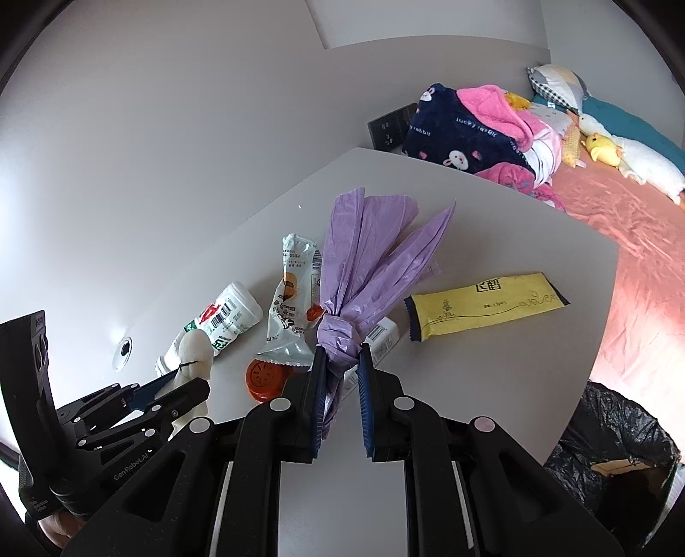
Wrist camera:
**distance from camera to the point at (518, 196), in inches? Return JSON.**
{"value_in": 10.9}

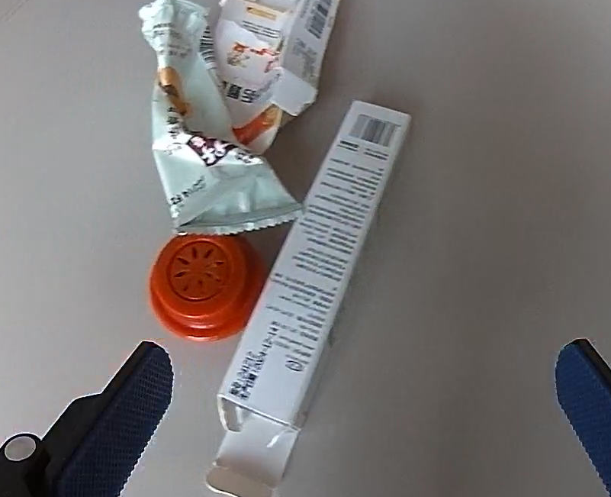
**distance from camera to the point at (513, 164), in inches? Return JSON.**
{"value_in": 8.7}

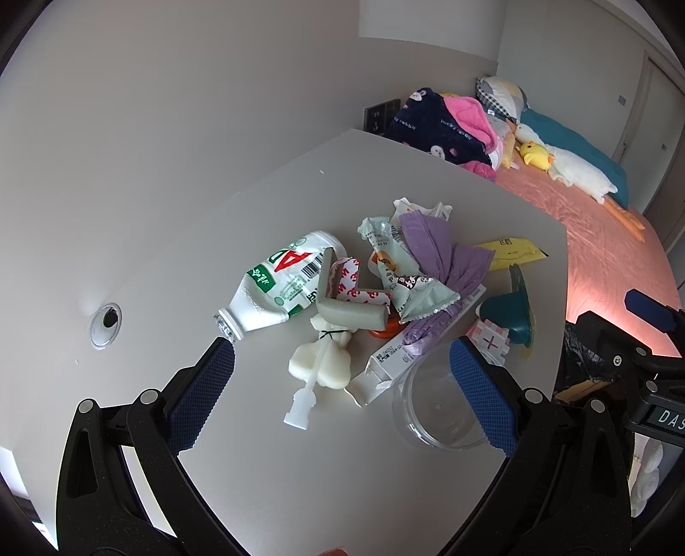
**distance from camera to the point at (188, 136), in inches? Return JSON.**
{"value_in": 10.0}

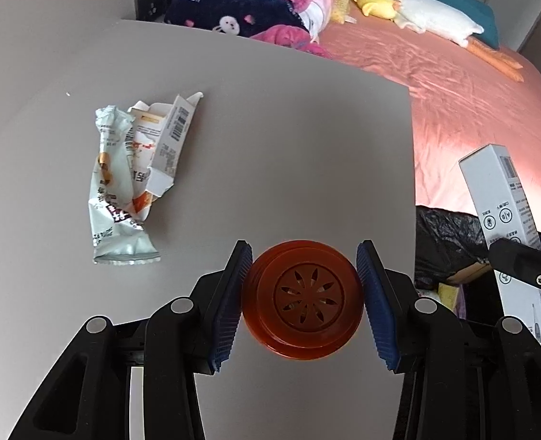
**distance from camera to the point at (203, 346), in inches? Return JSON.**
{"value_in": 2.8}

